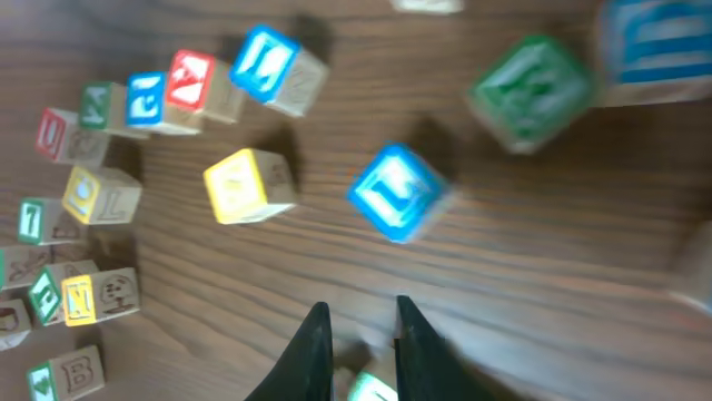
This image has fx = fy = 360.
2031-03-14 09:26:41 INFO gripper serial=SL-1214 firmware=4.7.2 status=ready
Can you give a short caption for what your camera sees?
Colourful wooden blocks are scattered over a brown surface, with dark gripper fingers at the bottom edge.
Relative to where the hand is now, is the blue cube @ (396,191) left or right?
right
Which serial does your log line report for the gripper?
The log line gives the gripper's serial as SL-1214.
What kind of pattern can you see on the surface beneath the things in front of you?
It has a streaky, wood-like grain.
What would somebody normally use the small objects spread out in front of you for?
They are toy blocks, normally used by children for stacking, building and learning letters.
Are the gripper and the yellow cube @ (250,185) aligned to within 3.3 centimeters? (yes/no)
No
